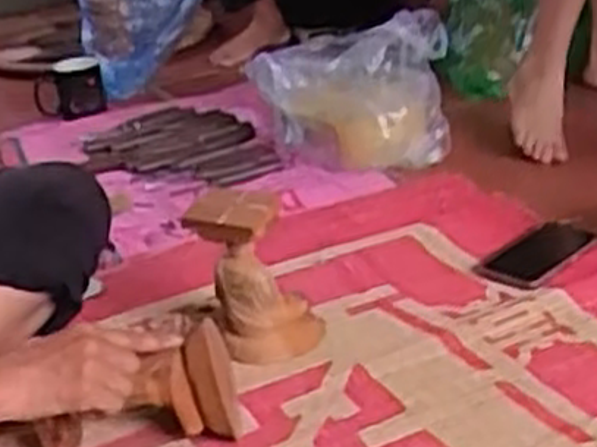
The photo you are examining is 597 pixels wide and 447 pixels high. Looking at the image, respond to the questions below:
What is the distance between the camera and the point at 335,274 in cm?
132.7

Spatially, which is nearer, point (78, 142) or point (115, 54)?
point (78, 142)

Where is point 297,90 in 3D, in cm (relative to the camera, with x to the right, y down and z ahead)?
(-0.2, -19.6, 163.4)

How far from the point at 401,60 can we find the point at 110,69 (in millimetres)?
591

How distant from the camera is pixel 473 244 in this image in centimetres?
145.5

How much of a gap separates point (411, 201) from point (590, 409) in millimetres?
538

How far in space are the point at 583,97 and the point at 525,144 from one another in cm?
32.8

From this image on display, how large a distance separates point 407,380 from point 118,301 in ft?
1.337

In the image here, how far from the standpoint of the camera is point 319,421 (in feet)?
3.418

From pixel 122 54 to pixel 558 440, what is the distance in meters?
1.238

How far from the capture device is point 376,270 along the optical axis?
1360mm

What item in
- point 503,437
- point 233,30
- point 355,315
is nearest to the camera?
point 503,437

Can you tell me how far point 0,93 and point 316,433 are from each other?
4.473 ft

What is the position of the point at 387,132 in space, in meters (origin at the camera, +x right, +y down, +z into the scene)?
(0.126, -0.128, 1.565)

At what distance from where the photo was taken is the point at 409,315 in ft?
3.997

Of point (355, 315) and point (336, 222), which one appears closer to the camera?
point (355, 315)

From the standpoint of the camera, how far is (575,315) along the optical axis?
118.2 cm

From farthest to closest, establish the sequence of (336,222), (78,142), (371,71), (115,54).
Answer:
(115,54) > (78,142) > (371,71) > (336,222)

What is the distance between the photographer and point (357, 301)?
1.267 metres

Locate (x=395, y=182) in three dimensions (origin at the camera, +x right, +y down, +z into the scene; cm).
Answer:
(13.7, -5.8, 156.6)

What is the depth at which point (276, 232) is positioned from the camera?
4.435ft

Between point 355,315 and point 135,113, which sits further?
point 135,113

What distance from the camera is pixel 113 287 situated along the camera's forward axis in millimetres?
1349
